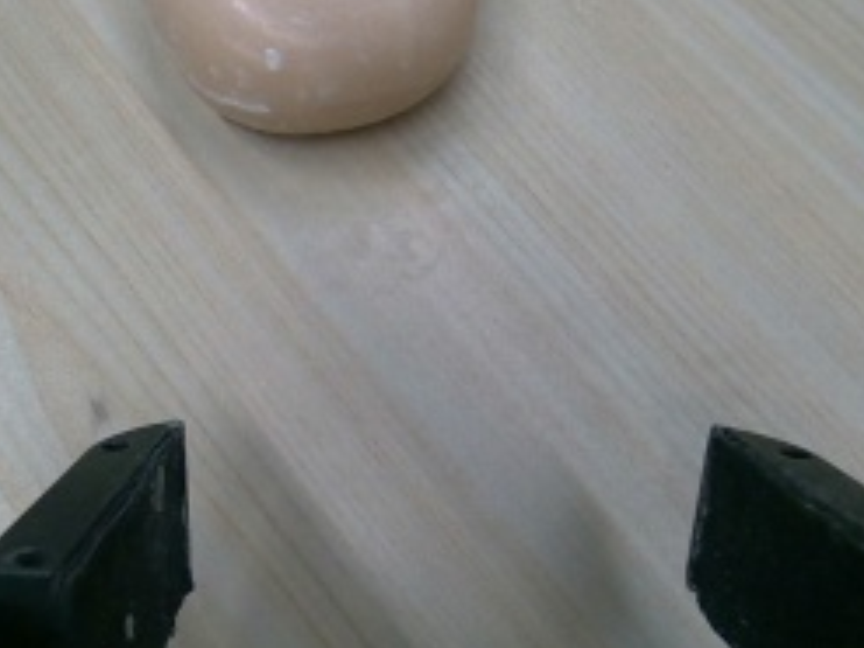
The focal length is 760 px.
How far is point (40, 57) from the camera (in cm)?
13.7
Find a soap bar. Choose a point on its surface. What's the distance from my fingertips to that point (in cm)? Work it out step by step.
Where the fingertips would meet: at (426, 457), depth: about 11.2 cm
Soap bar: at (302, 61), depth: about 11.4 cm
Ahead = object depth - fingertip depth = 11.4 - 11.2 = 0.2 cm
Right of the fingertips: about -1.8 cm
Down from the fingertips: about -5.9 cm
Distance = sqrt(ahead^2 + right^2 + down^2) = sqrt(0.2^2 + (-1.8)^2 + (-5.9)^2) = 6.2 cm
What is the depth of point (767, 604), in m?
0.079
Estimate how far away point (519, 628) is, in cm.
11.7
